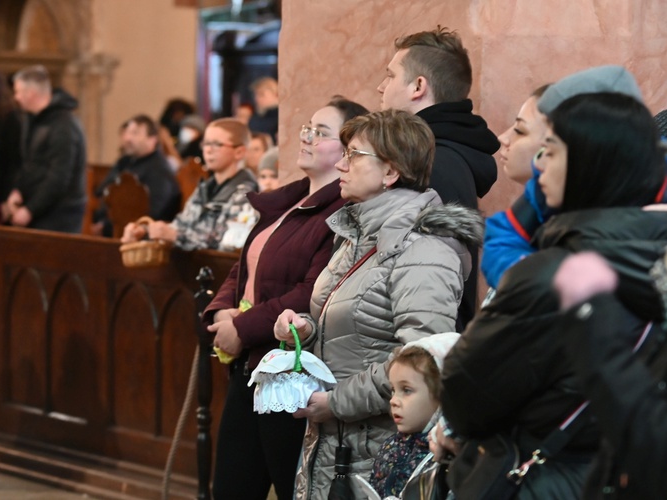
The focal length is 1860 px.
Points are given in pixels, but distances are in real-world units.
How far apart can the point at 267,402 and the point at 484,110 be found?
1.47 meters

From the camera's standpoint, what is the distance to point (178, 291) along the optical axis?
830cm

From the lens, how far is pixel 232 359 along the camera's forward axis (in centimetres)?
598

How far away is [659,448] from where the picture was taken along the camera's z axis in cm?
264

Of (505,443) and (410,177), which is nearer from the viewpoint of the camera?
(505,443)

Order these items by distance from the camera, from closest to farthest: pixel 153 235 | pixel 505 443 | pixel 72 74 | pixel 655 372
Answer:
pixel 655 372
pixel 505 443
pixel 153 235
pixel 72 74

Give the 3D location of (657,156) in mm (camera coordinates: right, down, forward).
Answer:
(568, -164, 3259)

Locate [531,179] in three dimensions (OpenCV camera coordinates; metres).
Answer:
(0.42, -0.15, 3.90)

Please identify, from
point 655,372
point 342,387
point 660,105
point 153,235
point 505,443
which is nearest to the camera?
point 655,372

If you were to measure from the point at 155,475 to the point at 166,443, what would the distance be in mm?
153

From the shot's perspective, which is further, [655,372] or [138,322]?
[138,322]

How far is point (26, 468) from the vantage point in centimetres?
922

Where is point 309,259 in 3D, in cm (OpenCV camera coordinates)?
(-7, 3, 566)

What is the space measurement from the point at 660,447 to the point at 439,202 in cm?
246

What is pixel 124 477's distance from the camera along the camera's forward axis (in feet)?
28.1

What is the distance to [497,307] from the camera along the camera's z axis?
334 cm

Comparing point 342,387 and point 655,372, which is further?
point 342,387

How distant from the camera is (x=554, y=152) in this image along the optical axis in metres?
3.28

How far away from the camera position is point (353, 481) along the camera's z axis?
4.95 meters

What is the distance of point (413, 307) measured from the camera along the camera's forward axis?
4.74 meters

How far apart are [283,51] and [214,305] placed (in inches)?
46.6

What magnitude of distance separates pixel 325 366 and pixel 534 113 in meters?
1.18

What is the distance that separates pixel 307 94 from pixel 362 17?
15.8 inches
